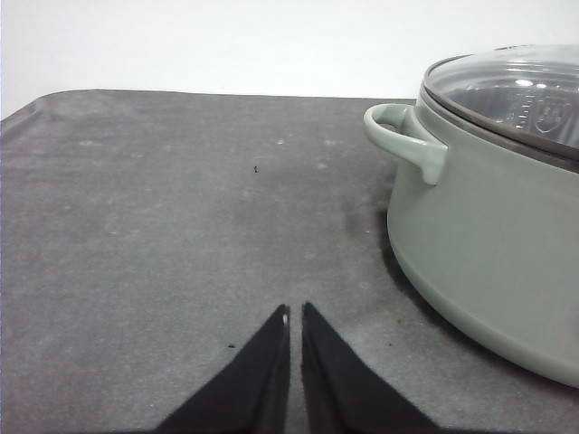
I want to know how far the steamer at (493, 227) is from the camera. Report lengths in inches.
Around 8.3 inches.

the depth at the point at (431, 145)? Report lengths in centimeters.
23.0 centimeters or so.

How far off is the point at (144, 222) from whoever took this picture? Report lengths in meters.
That's 0.369 meters.

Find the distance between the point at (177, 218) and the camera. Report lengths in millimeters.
It's about 379 millimeters away.

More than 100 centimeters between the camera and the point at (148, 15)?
No

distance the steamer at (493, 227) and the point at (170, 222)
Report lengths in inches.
Close to 10.6 inches.

